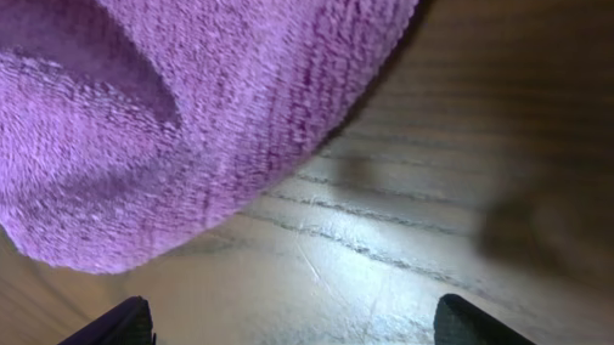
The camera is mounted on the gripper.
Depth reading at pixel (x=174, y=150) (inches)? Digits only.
5.6
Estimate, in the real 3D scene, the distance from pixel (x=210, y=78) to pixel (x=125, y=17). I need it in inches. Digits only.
1.8
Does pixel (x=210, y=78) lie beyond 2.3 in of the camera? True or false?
true
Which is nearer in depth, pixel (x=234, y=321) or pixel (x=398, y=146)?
pixel (x=398, y=146)
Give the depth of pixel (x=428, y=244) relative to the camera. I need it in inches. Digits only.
4.6
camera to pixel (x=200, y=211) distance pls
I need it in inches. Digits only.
5.6
